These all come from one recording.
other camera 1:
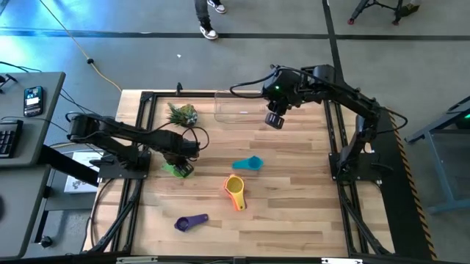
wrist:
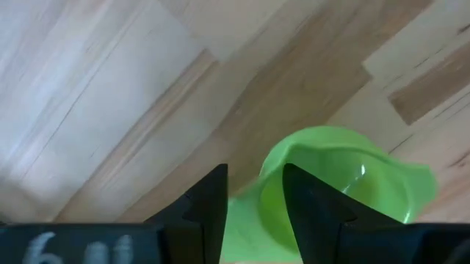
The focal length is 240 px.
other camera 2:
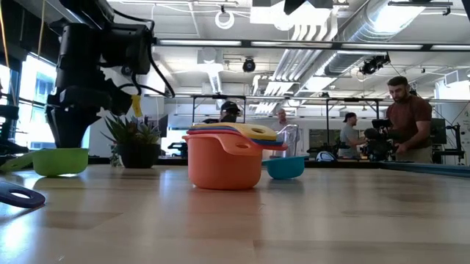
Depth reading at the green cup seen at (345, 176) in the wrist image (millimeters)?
around 108 millimetres

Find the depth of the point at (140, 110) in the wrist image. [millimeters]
around 121 millimetres

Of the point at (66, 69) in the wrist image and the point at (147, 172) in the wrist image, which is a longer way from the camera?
the point at (147, 172) in the wrist image

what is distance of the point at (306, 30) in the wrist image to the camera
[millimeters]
around 105 millimetres

